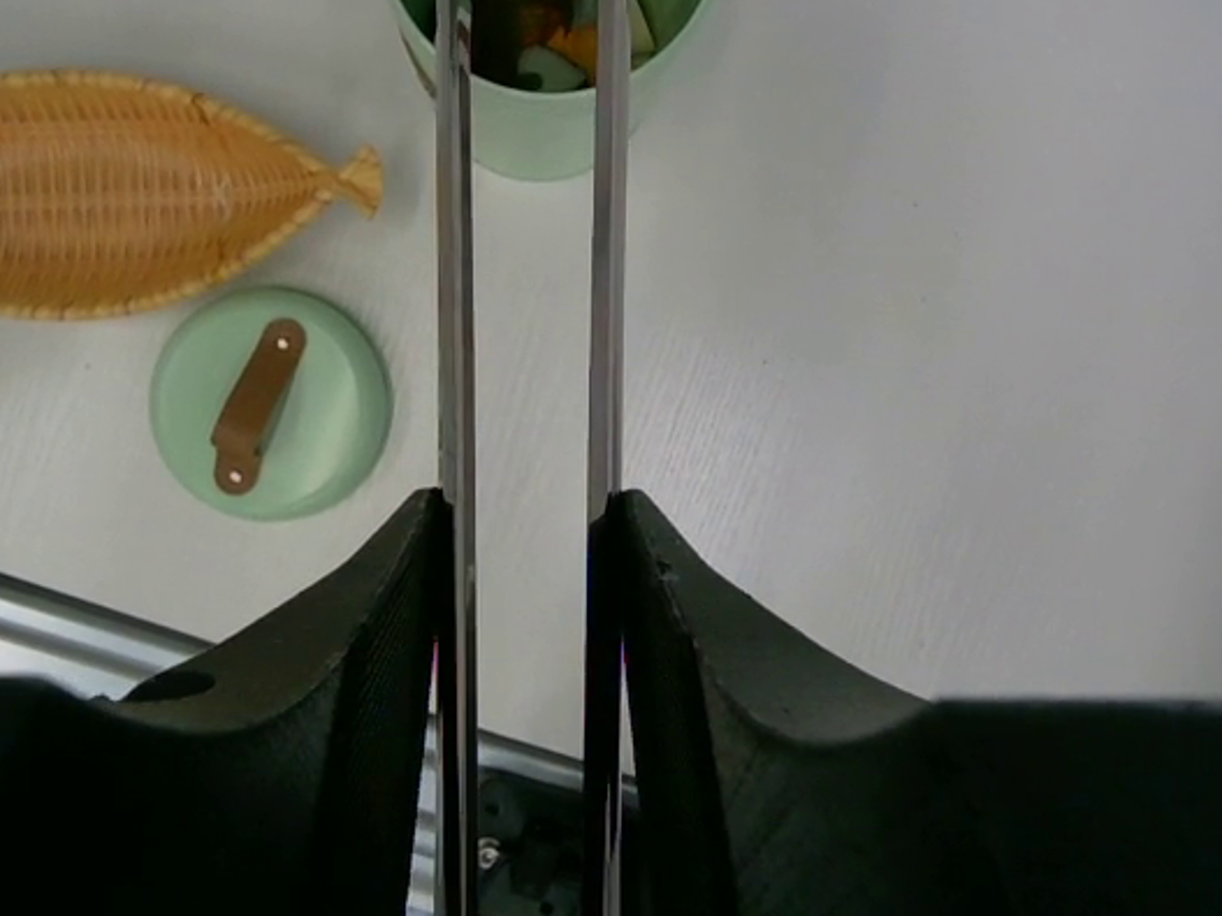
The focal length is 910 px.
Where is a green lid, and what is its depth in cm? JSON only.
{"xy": [330, 425], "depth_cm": 40.8}
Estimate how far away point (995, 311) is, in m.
0.44
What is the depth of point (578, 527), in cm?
43.8
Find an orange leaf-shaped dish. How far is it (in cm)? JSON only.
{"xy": [17, 193], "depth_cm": 41.2}
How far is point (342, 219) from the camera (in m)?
0.42
